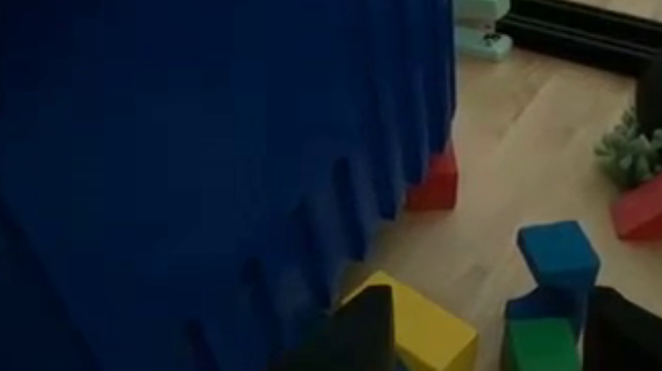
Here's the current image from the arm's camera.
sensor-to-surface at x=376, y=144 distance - 29.7 cm
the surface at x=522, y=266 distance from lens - 35.7 cm
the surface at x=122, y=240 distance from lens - 17.6 cm
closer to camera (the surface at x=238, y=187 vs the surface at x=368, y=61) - The surface at x=238, y=187
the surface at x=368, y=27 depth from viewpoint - 26.3 cm
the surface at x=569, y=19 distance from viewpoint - 56.1 cm
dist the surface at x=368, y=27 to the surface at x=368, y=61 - 1.4 cm
